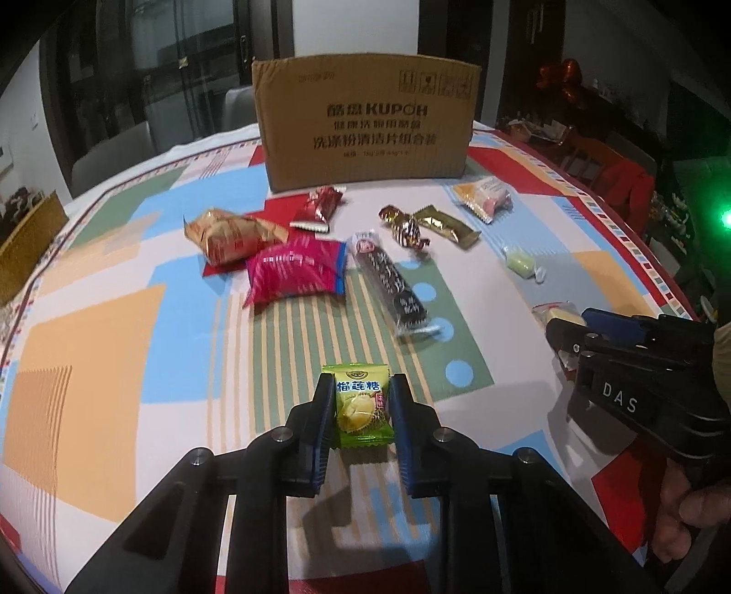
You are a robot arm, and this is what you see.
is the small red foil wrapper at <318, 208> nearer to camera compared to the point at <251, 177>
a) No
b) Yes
b
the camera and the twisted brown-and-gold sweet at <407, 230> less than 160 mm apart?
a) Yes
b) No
b
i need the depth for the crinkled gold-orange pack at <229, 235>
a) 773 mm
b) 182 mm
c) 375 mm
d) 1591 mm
b
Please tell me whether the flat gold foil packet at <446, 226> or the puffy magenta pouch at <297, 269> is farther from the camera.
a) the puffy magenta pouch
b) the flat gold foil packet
b
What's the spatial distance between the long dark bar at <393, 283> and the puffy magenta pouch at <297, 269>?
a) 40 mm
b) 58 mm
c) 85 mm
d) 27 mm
b
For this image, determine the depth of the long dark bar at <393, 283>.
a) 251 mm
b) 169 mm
b
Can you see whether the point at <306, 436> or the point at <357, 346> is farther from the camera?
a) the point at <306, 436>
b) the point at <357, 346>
b
